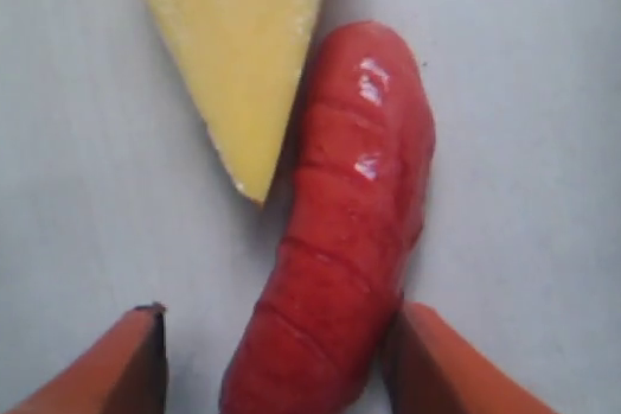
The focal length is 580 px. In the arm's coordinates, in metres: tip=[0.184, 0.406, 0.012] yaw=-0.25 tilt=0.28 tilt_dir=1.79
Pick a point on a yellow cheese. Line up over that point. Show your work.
Yellow cheese: at (237, 27)
Where the gripper would land: (281, 347)
Offset right in the image ≈ -0.008 m
Offset up in the image ≈ 0.062 m
Image right, in the arm's axes = (cos(yaw), sin(yaw)) = (cos(-0.25), sin(-0.25)) = (0.969, -0.247)
Image up, in the arm's axes = (-sin(yaw), cos(yaw)) = (0.247, 0.969)
Move = offset right × image right + offset up × image up = -0.008 × (0.969, -0.247) + 0.062 × (0.247, 0.969) = (0.008, 0.062) m
Target = tip + move = (0.184, 0.406) + (0.008, 0.062) = (0.192, 0.468) m
Distance to move = √(0.008² + 0.062²) = 0.063 m
Already lined up (within 0.02 m)? 0.063 ≥ 0.02, so no
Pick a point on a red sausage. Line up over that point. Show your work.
Red sausage: at (340, 250)
Where the gripper would land: (281, 347)
Offset right in the image ≈ 0.012 m
Offset up in the image ≈ 0.023 m
Image right, in the arm's axes = (cos(yaw), sin(yaw)) = (cos(-0.25), sin(-0.25)) = (0.969, -0.247)
Image up, in the arm's axes = (-sin(yaw), cos(yaw)) = (0.247, 0.969)
Move = offset right × image right + offset up × image up = 0.012 × (0.969, -0.247) + 0.023 × (0.247, 0.969) = (0.017, 0.019) m
Target = tip + move = (0.184, 0.406) + (0.017, 0.019) = (0.201, 0.425) m
Distance to move = √(0.017² + 0.019²) = 0.025 m
Already lined up (within 0.02 m)? 0.025 ≥ 0.02, so no
